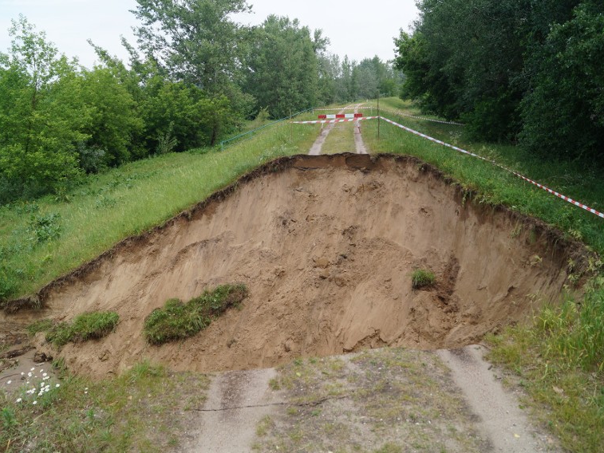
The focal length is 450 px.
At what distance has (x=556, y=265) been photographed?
288 inches

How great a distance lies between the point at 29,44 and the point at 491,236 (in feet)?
63.7

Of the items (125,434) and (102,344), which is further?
(102,344)

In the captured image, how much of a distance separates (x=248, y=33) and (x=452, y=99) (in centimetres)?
1428

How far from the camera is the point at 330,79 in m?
66.9

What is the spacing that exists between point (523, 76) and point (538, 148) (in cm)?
249

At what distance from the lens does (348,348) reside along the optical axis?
9.29 m

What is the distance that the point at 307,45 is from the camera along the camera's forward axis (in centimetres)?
5237

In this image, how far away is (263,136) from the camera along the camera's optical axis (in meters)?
18.5

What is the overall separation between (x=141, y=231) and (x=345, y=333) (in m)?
5.35

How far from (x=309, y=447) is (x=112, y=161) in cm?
2403

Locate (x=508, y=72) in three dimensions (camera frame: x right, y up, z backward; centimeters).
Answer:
(736, 549, -1585)

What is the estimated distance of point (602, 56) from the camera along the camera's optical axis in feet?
28.0

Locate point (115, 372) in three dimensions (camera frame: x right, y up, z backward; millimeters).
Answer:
(-3435, -2682, -8354)

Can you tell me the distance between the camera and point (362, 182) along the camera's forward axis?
11.7 m

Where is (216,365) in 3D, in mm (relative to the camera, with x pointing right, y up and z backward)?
(-1648, -2692, -8731)

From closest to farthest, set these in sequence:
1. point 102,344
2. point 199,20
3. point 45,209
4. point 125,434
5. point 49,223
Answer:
point 125,434, point 102,344, point 49,223, point 45,209, point 199,20

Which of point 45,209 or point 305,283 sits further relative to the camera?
point 45,209

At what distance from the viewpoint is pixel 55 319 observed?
9.82 meters

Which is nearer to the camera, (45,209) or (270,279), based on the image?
(270,279)

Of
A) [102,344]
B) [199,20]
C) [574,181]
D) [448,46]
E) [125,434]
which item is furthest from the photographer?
[199,20]

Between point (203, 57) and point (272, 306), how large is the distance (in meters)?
23.7

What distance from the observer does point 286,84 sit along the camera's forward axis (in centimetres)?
4439
